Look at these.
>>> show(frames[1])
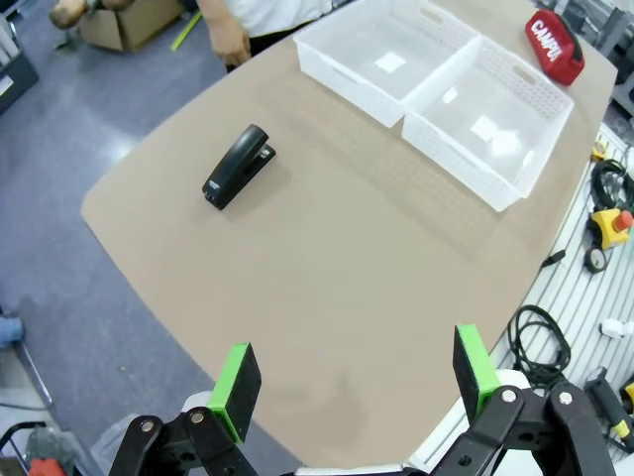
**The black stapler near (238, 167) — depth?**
about 45.9 centimetres

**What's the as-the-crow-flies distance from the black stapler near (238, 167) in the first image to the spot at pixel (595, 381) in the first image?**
about 72.4 centimetres

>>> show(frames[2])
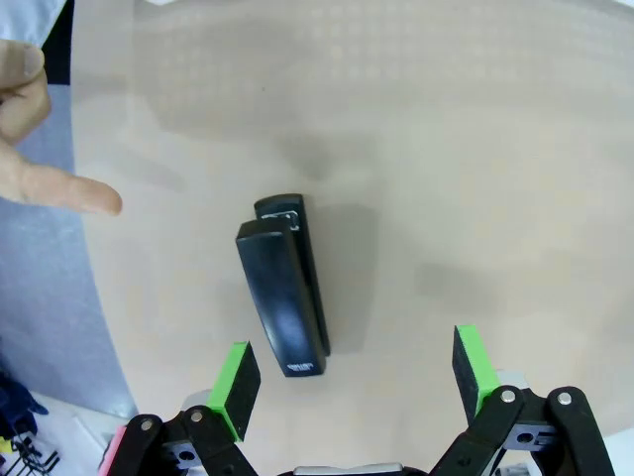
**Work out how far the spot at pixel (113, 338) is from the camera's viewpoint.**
about 28.5 centimetres

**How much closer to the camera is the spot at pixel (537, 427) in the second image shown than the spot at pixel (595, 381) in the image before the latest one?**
41.8 centimetres

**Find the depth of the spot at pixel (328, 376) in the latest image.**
about 27.2 centimetres

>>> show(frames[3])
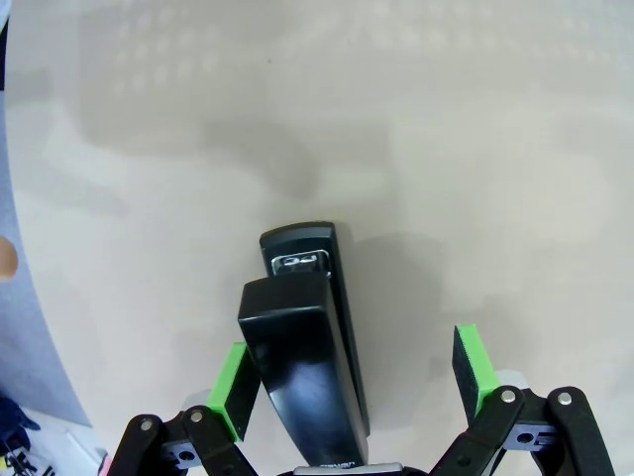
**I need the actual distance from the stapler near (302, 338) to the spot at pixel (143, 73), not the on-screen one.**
about 13.5 centimetres

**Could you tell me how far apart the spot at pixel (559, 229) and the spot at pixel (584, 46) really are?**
about 9.5 centimetres

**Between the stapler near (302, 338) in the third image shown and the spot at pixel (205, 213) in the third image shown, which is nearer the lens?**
the stapler near (302, 338) in the third image shown

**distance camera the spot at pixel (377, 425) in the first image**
about 39.5 centimetres

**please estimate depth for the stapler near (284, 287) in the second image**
about 19.5 centimetres

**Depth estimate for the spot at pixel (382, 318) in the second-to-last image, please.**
about 25.4 centimetres

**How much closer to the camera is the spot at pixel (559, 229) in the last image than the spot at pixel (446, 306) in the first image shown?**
30.0 centimetres

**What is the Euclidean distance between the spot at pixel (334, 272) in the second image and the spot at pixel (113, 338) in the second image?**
about 21.3 centimetres

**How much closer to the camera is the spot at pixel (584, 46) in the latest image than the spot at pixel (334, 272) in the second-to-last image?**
12.6 centimetres

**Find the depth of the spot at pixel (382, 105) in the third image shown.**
about 14.0 centimetres

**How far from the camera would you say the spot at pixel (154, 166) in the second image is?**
about 24.0 centimetres

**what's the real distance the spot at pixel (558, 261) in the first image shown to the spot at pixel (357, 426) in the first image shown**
about 51.7 centimetres

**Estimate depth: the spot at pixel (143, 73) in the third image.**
about 14.0 centimetres

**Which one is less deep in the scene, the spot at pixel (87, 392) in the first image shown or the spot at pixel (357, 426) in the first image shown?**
the spot at pixel (357, 426) in the first image shown

